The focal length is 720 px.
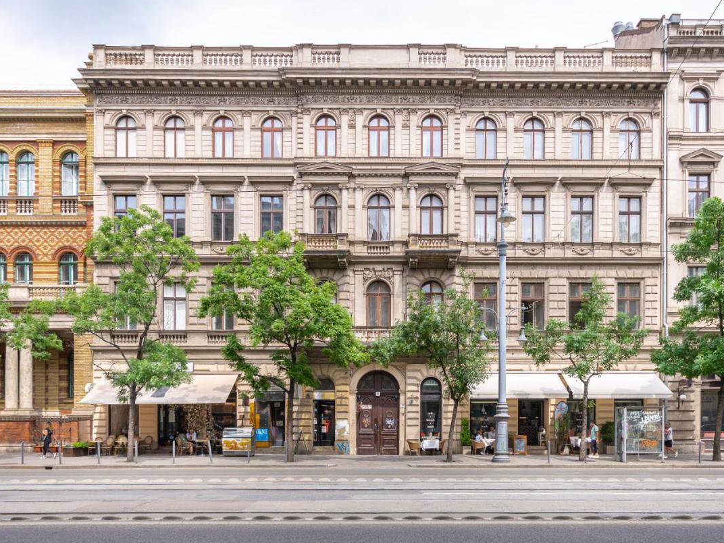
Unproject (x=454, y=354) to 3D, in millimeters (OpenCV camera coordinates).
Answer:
(3755, 3367, 29228)

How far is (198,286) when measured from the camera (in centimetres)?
3307

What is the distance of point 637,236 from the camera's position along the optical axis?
3323cm

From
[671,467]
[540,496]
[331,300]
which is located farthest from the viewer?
[331,300]

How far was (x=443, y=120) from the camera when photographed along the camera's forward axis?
3320cm

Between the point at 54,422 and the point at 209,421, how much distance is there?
7.50 m

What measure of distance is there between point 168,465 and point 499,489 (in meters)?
13.6

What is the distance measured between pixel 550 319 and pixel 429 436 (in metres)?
7.36

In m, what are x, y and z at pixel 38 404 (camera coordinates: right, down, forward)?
(-15.74, 6.47, 35.49)

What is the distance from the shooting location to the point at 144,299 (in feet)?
93.1

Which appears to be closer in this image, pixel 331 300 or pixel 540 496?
pixel 540 496

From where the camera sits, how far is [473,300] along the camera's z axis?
103 ft

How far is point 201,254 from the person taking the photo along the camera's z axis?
33.2m

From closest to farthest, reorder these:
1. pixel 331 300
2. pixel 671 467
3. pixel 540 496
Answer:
pixel 540 496, pixel 671 467, pixel 331 300

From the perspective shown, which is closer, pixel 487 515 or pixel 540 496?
pixel 487 515

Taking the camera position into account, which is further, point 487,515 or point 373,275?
point 373,275

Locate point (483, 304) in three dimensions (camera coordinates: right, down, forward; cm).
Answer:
(558, 150, 3281)

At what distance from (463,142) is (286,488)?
19287 millimetres

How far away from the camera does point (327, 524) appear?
565 inches

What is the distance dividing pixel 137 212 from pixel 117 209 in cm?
462

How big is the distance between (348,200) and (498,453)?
13.0m

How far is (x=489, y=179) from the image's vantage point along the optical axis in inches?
1303

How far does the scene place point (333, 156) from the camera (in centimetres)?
3326
